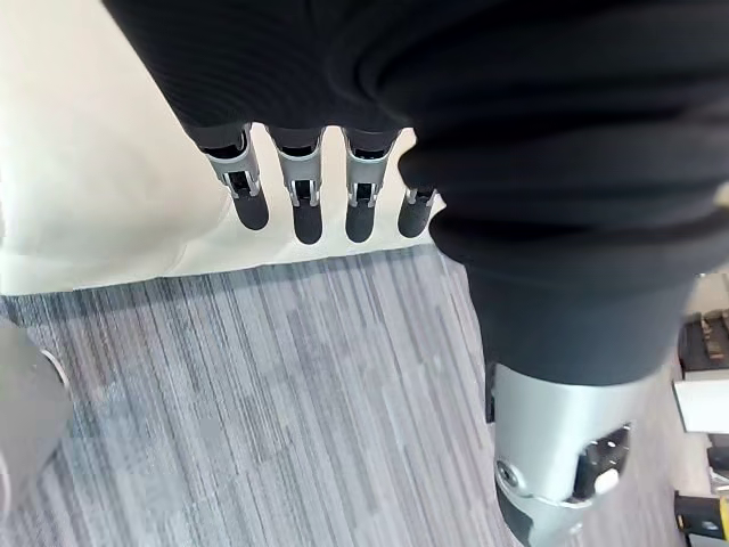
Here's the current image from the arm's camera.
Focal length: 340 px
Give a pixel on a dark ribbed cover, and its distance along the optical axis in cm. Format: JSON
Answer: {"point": [513, 137], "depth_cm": 5.4}
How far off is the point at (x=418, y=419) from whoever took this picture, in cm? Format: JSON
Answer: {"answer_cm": 89.7}
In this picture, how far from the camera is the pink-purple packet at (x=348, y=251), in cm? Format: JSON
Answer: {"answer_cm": null}
